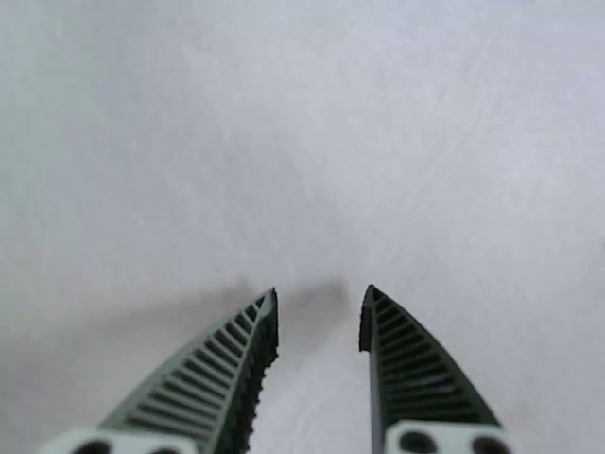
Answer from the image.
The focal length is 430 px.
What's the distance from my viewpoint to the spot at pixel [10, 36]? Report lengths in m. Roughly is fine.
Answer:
0.12 m
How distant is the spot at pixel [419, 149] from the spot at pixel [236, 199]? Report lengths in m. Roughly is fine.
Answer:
0.06 m
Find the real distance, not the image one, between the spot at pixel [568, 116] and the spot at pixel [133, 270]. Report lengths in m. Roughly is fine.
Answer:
0.15 m
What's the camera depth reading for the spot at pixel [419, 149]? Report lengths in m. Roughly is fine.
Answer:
0.14 m
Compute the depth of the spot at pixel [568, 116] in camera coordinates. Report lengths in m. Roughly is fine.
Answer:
0.15 m
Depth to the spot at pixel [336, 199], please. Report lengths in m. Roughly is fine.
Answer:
0.14 m
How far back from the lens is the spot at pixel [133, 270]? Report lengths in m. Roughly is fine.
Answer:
0.13 m
